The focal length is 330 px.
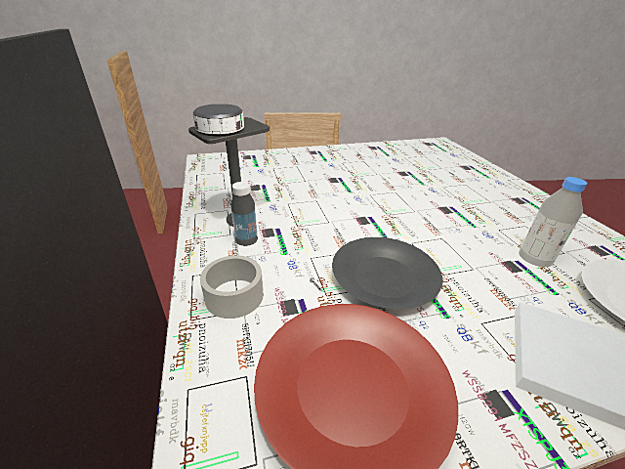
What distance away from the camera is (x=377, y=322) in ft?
1.55

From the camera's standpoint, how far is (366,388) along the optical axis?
1.323ft

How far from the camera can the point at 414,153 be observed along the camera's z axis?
1.08 metres

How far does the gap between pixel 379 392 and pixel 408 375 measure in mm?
46

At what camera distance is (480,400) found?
399 mm

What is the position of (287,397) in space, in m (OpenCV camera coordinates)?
(-0.029, 0.192, 0.387)

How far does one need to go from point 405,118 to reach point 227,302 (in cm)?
263.4

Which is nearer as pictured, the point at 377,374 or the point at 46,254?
the point at 377,374

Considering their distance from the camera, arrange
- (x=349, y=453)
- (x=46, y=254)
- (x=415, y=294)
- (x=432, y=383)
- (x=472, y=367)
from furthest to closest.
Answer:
1. (x=46, y=254)
2. (x=415, y=294)
3. (x=472, y=367)
4. (x=432, y=383)
5. (x=349, y=453)

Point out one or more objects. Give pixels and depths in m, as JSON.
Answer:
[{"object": "can", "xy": [219, 119], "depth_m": 0.542}, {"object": "plate", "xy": [354, 393], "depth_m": 0.398}, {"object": "box", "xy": [570, 362], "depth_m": 0.419}]

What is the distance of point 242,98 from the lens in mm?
2498

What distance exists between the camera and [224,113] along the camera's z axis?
1.800 feet

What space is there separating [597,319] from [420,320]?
0.915 ft

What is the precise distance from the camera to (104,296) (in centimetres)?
79.7

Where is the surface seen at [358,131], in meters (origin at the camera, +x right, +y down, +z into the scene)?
(0.387, -0.860, 2.734)

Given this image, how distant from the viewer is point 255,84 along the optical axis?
2452 millimetres

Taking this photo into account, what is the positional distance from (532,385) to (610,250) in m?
0.45

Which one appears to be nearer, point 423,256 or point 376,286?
point 376,286
